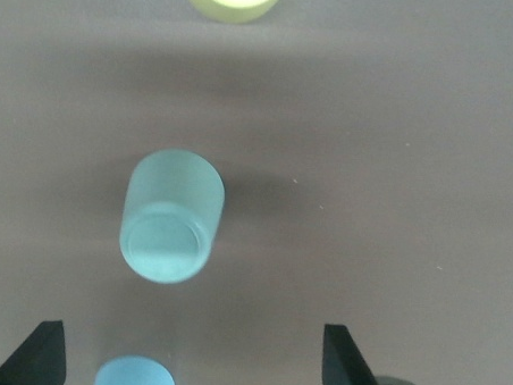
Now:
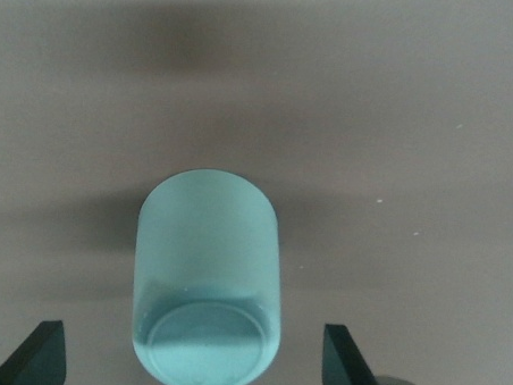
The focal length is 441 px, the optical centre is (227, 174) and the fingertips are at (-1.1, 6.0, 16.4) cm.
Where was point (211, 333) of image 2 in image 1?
[168, 239]
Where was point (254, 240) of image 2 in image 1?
[204, 192]
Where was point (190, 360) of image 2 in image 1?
[154, 256]
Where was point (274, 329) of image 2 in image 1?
[206, 242]
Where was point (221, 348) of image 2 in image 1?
[174, 250]
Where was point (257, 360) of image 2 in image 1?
[194, 260]
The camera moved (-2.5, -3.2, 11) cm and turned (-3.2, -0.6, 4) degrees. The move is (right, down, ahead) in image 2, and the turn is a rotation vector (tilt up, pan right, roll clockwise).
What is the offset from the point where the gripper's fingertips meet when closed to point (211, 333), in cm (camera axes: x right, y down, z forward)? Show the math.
Same point in image 1: (168, 239)
Lens distortion: small
Corrected for the turn = (168, 239) rotated by (3.2, 0.6, -4) degrees = (177, 218)
Shift in y = 218 − 333 = -115 px
Pixels from centre = 218 − 174 = 44 px
Depth = (focal length × move down − pixels from centre × move ahead) / shift = (441 × (-3.2) − 44 × 11) / (-115) = (-1411.2 − 484) / (-115) = -1895.2 / (-115) = 16.5 cm
Right of the camera = (x − centre x) × depth / focal length = (211 − 227) × 16.5 / 441 = -0.6 cm
Down from the camera = (y − centre y) × depth / focal length = (333 − 174) × 16.5 / 441 = 5.9 cm
Offset = (right, down, depth) − fingertips = (-0.6, 5.9, 16.5) − (-1.1, 6.0, 16.4) = (0.5, -0.1, 0.1) cm
If I closed now, would that point be between the fingertips? yes
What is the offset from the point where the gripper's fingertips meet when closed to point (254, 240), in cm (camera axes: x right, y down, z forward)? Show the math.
Same point in image 1: (204, 192)
Lens distortion: small
Corrected for the turn = (204, 192) rotated by (3.2, 0.6, -4) degrees = (209, 169)
Shift in y = 169 − 240 = -71 px
Pixels from centre = 169 − 174 = -5 px
Depth = (focal length × move down − pixels from centre × move ahead) / shift = (441 × (-3.2) − (-5) × 11) / (-71) = (-1411.2 − (-55)) / (-71) = -1356.2 / (-71) = 19.1 cm
Right of the camera = (x − centre x) × depth / focal length = (254 − 227) × 19.1 / 441 = 1.2 cm
Down from the camera = (y − centre y) × depth / focal length = (240 − 174) × 19.1 / 441 = 2.9 cm
Offset = (right, down, depth) − fingertips = (1.2, 2.9, 19.1) − (-1.1, 6.0, 16.4) = (2.3, -3.1, 2.7) cm
If I closed now, would that point be between the fingertips? no
